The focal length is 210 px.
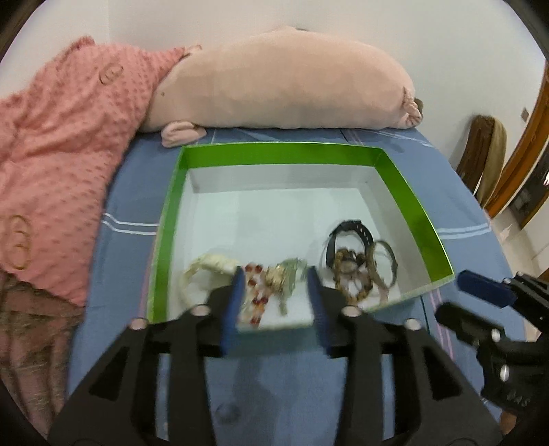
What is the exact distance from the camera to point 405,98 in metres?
0.344

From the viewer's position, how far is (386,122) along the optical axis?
0.403m

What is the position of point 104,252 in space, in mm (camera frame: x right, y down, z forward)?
(-221, 44, 205)

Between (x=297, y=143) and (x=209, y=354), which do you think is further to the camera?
(x=297, y=143)

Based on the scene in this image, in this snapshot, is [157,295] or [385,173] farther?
[385,173]

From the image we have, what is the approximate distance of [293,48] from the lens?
302mm

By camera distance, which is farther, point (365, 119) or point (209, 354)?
point (365, 119)

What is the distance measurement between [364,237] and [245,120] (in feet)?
0.933

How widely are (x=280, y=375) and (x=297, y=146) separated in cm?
25.4

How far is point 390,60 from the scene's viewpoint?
336 mm

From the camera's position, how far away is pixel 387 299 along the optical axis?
7.99 inches

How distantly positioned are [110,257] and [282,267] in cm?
21.9

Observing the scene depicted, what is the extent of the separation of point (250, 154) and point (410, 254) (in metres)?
0.237

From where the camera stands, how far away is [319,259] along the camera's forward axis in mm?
235

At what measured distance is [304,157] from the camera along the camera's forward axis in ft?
0.868

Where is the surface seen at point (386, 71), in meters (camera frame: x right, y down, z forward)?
(0.238, -0.314, 0.322)

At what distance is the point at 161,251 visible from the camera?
156mm

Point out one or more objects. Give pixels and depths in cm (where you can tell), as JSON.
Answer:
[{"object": "black watch", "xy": [350, 230], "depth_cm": 24.6}, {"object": "long pink plush pillow", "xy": [274, 89], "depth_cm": 32.1}, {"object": "metal bangle", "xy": [384, 264]}, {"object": "wooden chair", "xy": [483, 153]}, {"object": "cream bracelet", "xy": [209, 266]}, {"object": "brown bead bracelet", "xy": [350, 271]}]
